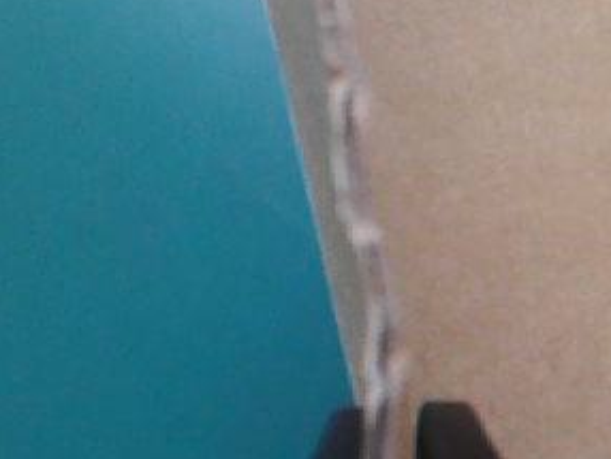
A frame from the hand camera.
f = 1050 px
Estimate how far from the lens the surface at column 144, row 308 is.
The surface at column 144, row 308 sits about 0.322 metres away.
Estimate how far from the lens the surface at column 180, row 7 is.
The surface at column 180, row 7 sits about 0.325 metres away.
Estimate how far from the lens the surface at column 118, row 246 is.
The surface at column 118, row 246 sits about 0.327 metres away.
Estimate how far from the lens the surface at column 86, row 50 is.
The surface at column 86, row 50 sits about 0.336 metres away.
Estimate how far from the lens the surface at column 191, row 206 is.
The surface at column 191, row 206 sits about 0.319 metres away.
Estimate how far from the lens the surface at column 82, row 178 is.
The surface at column 82, row 178 sits about 0.333 metres away.
